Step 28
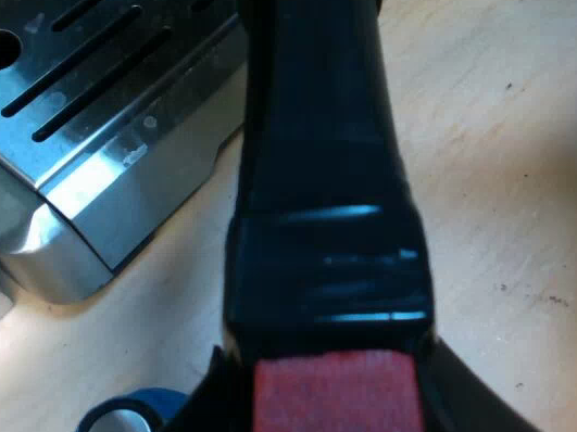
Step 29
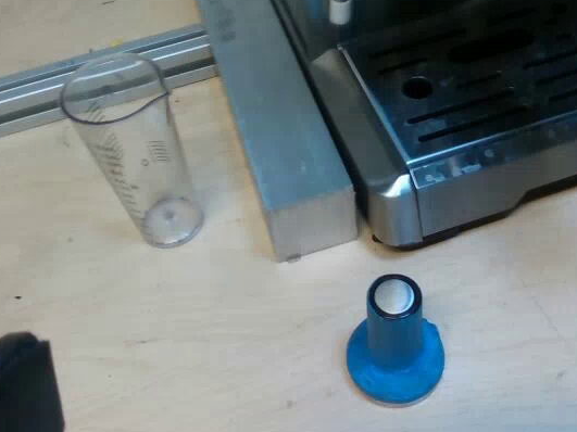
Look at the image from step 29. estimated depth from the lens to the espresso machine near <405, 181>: 35.2 cm
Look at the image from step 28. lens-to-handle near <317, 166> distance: 8.6 cm
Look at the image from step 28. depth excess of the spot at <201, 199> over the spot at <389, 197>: 20.3 cm
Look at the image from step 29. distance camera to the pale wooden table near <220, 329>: 37.2 cm
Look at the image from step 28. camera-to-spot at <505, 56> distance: 33.1 cm
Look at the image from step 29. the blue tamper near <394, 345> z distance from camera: 30.5 cm
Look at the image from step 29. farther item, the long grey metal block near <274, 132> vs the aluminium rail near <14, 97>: The aluminium rail
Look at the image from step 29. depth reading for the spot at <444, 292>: 36.8 cm
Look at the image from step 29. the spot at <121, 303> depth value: 39.2 cm
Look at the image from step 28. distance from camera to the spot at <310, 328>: 7.5 cm
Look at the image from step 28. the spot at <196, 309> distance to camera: 26.4 cm
